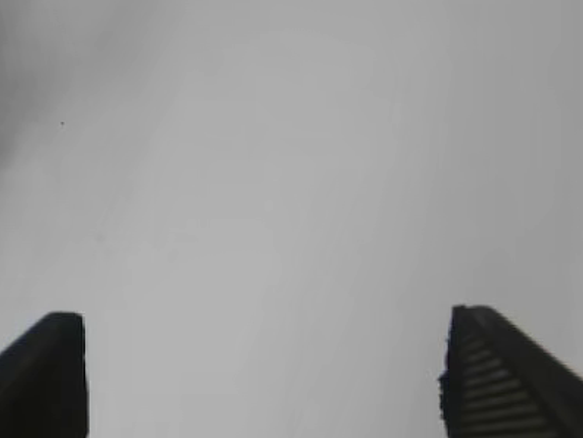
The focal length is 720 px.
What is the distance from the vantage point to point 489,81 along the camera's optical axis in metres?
0.452

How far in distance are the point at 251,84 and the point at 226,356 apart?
0.561 ft

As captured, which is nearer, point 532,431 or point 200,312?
point 532,431

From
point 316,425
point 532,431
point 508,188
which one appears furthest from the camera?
point 508,188

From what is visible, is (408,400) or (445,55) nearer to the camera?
(408,400)

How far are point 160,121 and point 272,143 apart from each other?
0.071 meters

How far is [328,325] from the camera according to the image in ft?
1.310

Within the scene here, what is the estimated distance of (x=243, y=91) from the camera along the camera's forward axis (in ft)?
1.482

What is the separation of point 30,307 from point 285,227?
15.1 centimetres

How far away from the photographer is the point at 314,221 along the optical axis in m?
0.421

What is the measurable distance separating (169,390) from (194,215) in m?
0.101

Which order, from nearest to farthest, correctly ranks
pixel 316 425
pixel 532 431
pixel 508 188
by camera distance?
pixel 532 431
pixel 316 425
pixel 508 188

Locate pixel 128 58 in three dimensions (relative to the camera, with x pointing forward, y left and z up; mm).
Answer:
(461, 105, 103)

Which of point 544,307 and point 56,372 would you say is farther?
point 544,307

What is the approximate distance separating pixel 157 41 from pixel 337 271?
19.1 cm

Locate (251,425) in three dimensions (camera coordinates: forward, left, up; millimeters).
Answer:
(381, 21, -109)

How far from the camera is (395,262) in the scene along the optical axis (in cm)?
41.1

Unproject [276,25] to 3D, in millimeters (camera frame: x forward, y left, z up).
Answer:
(469, 10, 126)

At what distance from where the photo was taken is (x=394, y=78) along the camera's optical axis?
0.454m

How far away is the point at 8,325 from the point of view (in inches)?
15.79

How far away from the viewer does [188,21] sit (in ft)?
1.544

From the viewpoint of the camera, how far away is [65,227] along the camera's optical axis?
1.381 ft

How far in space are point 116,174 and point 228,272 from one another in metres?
0.093
